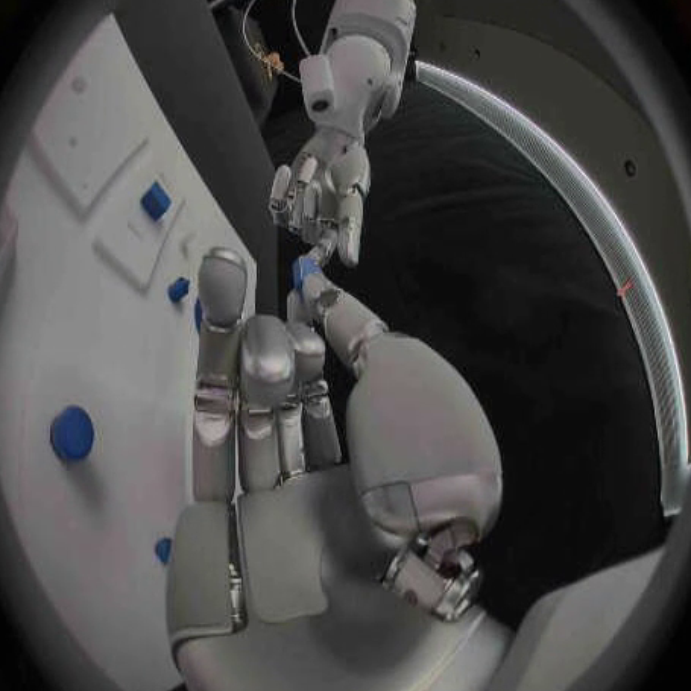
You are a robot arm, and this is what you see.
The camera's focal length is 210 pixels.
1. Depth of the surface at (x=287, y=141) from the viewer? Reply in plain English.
Looks like 1.293 m.
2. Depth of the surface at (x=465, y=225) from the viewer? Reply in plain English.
Looks like 0.777 m.
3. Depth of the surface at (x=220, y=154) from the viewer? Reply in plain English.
Looks like 0.242 m.
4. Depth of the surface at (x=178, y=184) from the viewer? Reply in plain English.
Looks like 0.146 m.
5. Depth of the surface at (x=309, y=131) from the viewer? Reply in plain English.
Looks like 1.283 m.
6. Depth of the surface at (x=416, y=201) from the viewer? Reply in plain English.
Looks like 0.876 m.
